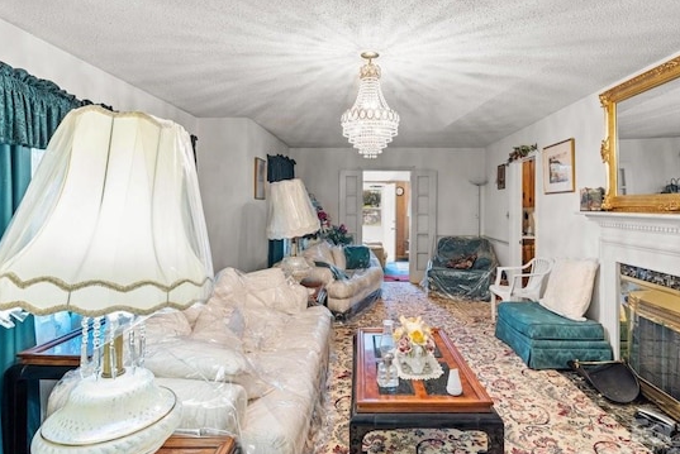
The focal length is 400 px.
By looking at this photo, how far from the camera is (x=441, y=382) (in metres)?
2.26

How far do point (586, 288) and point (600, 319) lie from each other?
0.29m

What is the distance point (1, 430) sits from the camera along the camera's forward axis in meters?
2.14

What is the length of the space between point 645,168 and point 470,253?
3.55m

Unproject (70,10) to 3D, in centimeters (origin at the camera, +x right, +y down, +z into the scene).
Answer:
(-137, -111, 209)

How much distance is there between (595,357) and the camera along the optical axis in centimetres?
326

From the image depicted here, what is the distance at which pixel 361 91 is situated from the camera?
269 cm

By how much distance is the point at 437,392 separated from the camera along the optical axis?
2.14 m

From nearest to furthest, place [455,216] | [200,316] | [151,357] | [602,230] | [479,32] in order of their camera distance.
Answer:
[151,357], [479,32], [200,316], [602,230], [455,216]

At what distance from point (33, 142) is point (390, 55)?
2.16 metres

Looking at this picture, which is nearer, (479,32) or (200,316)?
(479,32)

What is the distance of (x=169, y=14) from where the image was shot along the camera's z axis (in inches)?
82.4

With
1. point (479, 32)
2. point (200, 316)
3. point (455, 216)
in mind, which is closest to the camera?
point (479, 32)

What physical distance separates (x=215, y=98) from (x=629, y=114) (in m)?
3.49

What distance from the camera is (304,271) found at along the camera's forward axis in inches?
165

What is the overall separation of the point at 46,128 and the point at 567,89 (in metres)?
3.85

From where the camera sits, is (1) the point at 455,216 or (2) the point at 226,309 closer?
(2) the point at 226,309

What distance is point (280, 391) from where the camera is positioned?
81.5 inches

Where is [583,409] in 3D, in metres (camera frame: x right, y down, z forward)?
(1.66, 1.25, 2.66)

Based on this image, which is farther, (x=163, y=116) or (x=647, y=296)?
(x=163, y=116)

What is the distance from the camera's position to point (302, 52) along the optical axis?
2.58 m

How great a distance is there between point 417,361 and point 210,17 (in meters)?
2.26

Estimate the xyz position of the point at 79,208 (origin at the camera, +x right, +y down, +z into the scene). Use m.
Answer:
(-0.56, -0.04, 0.88)
